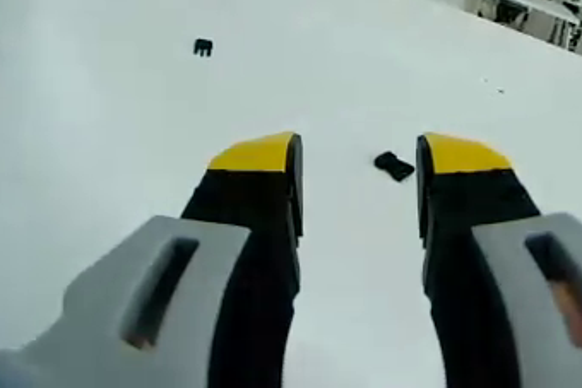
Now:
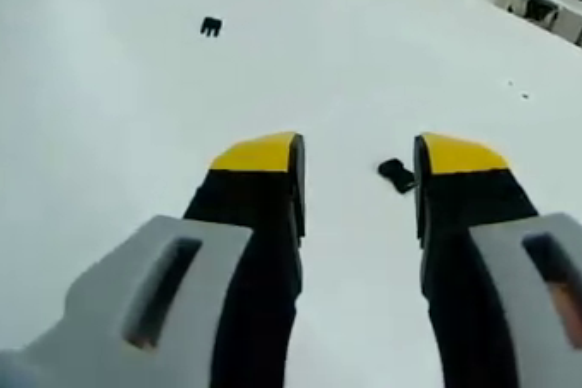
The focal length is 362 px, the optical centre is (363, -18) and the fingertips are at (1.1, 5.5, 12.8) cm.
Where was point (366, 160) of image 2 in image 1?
[361, 158]
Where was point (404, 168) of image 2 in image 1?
[398, 159]
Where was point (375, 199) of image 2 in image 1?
[374, 192]
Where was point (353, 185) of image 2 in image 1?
[351, 184]
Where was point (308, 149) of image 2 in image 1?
[304, 150]
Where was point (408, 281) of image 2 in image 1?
[409, 280]
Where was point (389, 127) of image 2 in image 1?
[379, 128]
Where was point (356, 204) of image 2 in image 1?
[355, 203]
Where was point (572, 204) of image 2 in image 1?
[562, 193]
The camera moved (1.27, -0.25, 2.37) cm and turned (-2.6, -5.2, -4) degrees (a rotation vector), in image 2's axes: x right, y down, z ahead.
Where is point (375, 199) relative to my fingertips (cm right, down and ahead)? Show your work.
Same point in image 1: (374, 192)
Lens distortion: large, but it mostly cancels out here
Without the rotation = (374, 192) rotated by (2.6, 5.2, 4) degrees = (392, 173)
Parallax in y = 173 − 199 = -26 px
Pixels from centre = 173 − (-18) = 191 px
Depth = (focal length × move down − pixels from centre × move ahead) / parallax = (362 × (-0.25) − 191 × 2.37) / (-26) = (-90.5 − 452.67) / (-26) = -543.17 / (-26) = 20.9 cm
Right of the camera ≈ 0.8 cm
Down from the camera ≈ 14.4 cm
From the fingertips = (right, down, depth) − fingertips = (0.8, 14.4, 20.9) − (1.1, 5.5, 12.8) = (-0.3, 8.9, 8.1) cm
Between the fingers? no
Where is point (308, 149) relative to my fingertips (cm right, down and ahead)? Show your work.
Same point in image 1: (304, 150)
Lens distortion: too large to triangulate
Depth ≈ 23.3 cm
Right of the camera ≈ -3.9 cm
Down from the camera ≈ 11.7 cm
From the fingertips = (right, down, depth) − fingertips = (-3.9, 11.7, 23.3) − (1.1, 5.5, 12.8) = (-5.0, 6.2, 10.5) cm
Between the fingers? no
